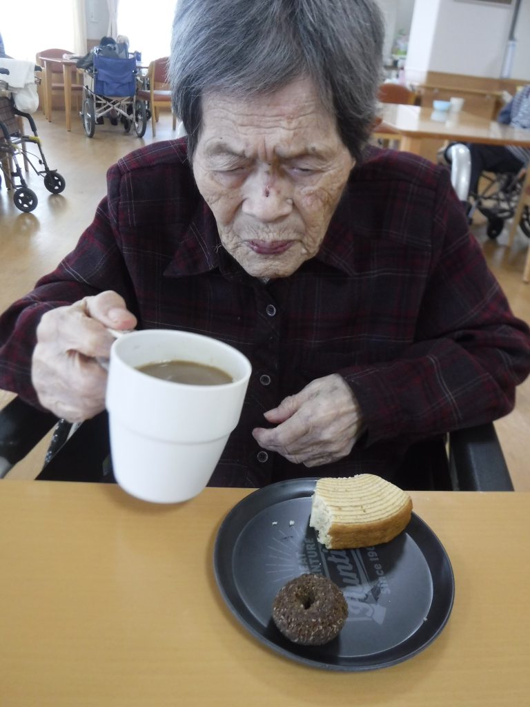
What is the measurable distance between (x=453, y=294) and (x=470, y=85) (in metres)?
7.40

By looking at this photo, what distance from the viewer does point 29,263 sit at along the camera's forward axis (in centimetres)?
342

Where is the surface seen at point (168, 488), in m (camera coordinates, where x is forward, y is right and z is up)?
(0.56, -0.09, -0.13)

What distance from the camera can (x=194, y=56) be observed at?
748 millimetres

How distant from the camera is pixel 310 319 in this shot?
3.36ft

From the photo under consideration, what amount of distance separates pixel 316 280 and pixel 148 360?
1.63 feet

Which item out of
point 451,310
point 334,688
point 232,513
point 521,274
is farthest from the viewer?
point 521,274

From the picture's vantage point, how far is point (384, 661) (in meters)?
0.53

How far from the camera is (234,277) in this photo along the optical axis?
1.00 meters

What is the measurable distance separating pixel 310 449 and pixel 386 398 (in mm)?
146

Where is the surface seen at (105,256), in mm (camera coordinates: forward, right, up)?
(1013, -278, 169)

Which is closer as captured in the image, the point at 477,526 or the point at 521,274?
the point at 477,526

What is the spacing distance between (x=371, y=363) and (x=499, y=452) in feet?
0.89

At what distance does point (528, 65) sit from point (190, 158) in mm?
7967

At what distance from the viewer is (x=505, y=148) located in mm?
4406

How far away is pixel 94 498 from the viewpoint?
71 centimetres

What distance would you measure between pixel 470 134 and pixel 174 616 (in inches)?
123

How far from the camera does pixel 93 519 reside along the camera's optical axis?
0.67m

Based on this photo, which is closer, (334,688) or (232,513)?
(334,688)

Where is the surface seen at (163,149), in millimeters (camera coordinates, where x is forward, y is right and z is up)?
(1039, -180, 364)

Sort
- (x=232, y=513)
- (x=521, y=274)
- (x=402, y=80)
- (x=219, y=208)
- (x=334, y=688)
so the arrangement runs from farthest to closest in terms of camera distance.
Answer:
(x=402, y=80) → (x=521, y=274) → (x=219, y=208) → (x=232, y=513) → (x=334, y=688)

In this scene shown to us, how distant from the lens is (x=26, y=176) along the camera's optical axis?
545 centimetres

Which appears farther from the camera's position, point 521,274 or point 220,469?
point 521,274
